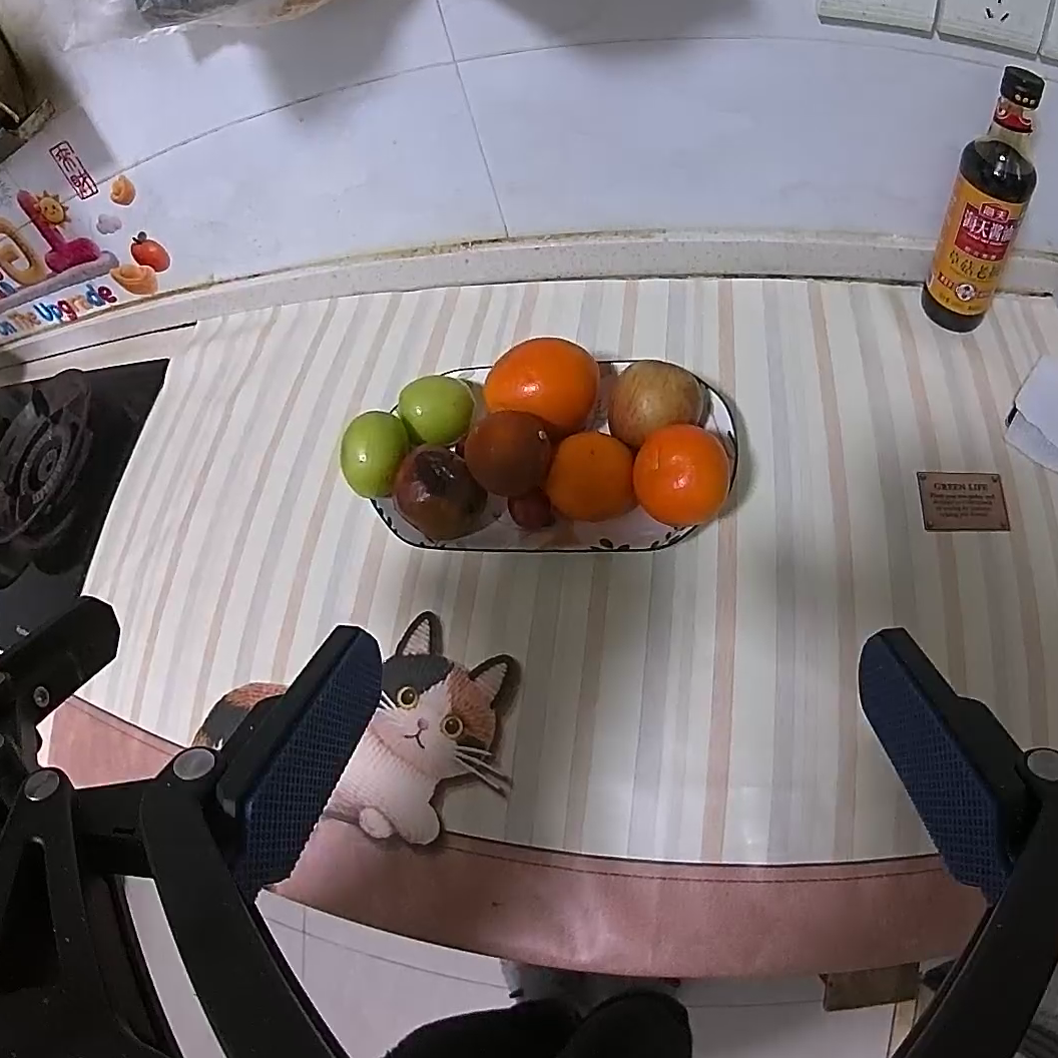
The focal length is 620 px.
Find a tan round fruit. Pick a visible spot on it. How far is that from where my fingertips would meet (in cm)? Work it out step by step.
Where the fingertips would meet: at (624, 631), depth: about 12.9 cm
Tan round fruit: at (652, 397), depth: about 41.1 cm
Forward = object depth - fingertip depth = 41.1 - 12.9 = 28.2 cm
Right of the fingertips: about 2.1 cm
Down from the fingertips: about -7.8 cm
Straight-line distance = sqrt(forward^2 + right^2 + down^2) = sqrt(28.2^2 + 2.1^2 + (-7.8)^2) = 29.3 cm
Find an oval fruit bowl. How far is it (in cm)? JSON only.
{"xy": [635, 532], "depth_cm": 41.8}
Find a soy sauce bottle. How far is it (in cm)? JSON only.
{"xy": [998, 174], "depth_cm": 36.2}
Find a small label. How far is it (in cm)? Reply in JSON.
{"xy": [959, 500], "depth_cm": 42.0}
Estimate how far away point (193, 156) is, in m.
0.440
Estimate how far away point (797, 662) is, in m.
0.378
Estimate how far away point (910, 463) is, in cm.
44.0
